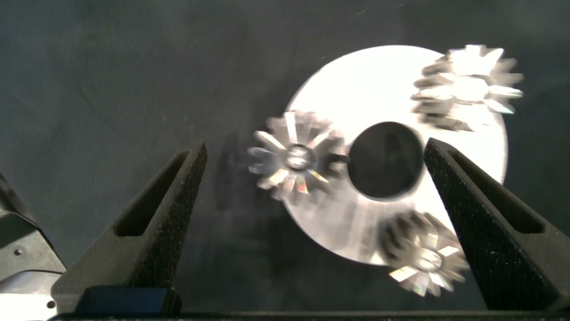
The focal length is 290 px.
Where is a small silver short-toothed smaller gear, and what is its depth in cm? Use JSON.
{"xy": [466, 83], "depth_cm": 14.0}
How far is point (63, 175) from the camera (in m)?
0.211
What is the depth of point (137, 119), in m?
0.196
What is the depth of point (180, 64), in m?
0.186
